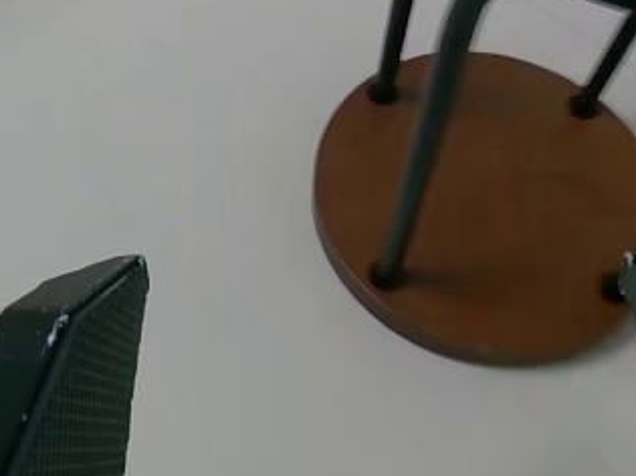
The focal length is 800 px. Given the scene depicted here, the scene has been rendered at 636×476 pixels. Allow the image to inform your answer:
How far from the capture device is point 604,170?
0.25 m

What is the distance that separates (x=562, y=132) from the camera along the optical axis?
0.25 meters

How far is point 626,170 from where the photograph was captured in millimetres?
248

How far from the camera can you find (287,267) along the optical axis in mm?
234

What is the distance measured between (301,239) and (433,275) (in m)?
0.04

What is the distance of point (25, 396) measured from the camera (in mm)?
66

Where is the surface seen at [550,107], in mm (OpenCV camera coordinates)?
(75, -42, 258)

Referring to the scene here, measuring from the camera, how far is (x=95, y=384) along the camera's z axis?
0.08 metres

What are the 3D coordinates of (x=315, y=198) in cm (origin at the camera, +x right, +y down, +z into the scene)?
(-0.1, -1.2, 23.6)

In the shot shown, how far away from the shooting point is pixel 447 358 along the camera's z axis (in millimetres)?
221

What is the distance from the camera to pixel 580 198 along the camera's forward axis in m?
0.24

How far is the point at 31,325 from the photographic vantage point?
7.4 centimetres

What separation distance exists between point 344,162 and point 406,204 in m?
0.06

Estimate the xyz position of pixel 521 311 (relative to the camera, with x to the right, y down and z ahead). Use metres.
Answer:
(0.055, 0.020, 0.216)
